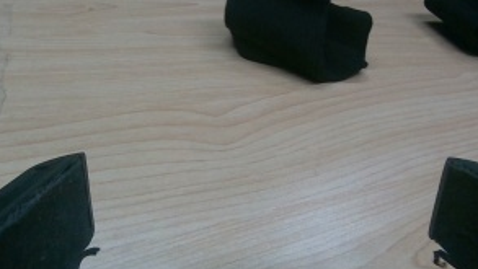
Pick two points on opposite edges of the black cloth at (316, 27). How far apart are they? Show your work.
Actual size: about 10.7 cm
Edges: (225, 8), (366, 38)
Size in the image = sqrt((366 - 225)^2 + (38 - 8)^2) = 144 px
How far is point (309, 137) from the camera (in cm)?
21.0
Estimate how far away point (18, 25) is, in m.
0.263
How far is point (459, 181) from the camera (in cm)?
8.2
